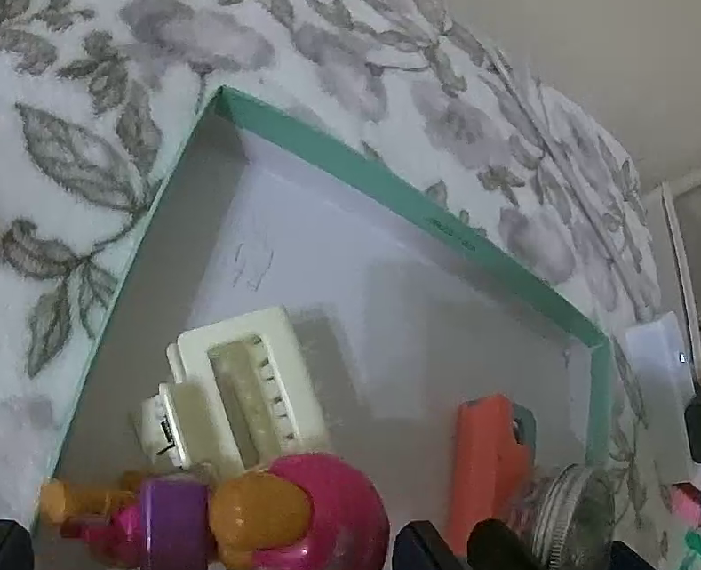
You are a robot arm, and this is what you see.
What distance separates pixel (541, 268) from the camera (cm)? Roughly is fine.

30 centimeters

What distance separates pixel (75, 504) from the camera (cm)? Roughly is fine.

10 centimeters

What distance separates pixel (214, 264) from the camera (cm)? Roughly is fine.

18 centimeters

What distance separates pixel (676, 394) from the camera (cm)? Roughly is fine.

32 centimeters

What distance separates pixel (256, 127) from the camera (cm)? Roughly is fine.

19 centimeters

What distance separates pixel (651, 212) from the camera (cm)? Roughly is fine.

52 centimeters

